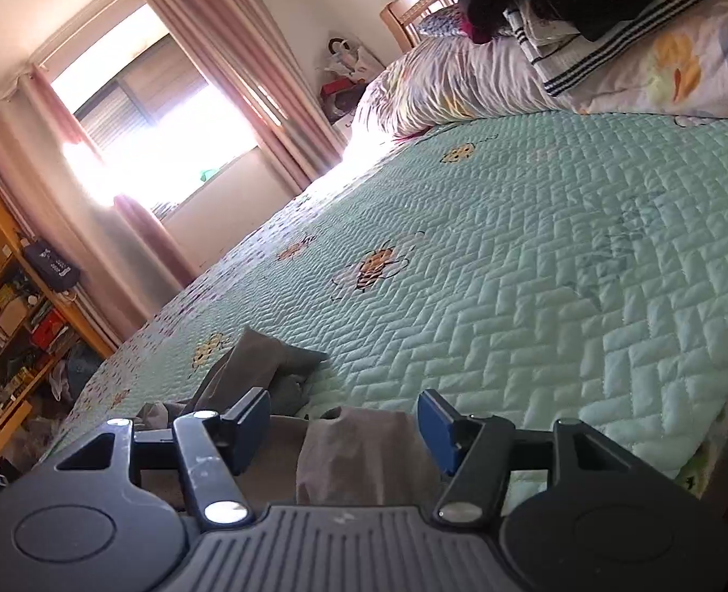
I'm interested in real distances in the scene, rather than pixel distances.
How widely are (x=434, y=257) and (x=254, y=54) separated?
8.023ft

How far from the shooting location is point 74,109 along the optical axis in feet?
7.751

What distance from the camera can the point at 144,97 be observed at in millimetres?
2662

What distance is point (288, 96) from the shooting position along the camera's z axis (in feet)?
7.536

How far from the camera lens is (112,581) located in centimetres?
3.5

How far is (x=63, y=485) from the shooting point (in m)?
0.051

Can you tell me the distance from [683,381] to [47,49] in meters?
3.313

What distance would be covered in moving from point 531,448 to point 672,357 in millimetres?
138

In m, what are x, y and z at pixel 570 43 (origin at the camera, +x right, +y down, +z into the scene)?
(0.273, -0.327, 0.393)

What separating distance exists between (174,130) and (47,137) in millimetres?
1032

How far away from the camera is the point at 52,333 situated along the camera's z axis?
1.899m

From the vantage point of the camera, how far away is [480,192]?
1.530 feet

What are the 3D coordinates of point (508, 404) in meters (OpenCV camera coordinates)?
(0.081, 0.060, 0.207)

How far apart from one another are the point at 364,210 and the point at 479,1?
0.420 m

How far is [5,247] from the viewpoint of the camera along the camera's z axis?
66.87 inches

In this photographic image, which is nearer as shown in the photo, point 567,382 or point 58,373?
point 567,382

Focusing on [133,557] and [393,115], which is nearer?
[133,557]

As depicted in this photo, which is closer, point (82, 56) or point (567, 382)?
point (567, 382)

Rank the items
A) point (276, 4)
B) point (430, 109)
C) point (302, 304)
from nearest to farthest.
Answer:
point (302, 304)
point (430, 109)
point (276, 4)

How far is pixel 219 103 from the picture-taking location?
252.0 cm

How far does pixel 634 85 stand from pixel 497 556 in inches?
20.85

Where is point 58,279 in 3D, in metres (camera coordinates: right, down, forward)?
(-1.863, -0.108, 1.926)

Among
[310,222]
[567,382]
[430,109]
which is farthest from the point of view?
[310,222]
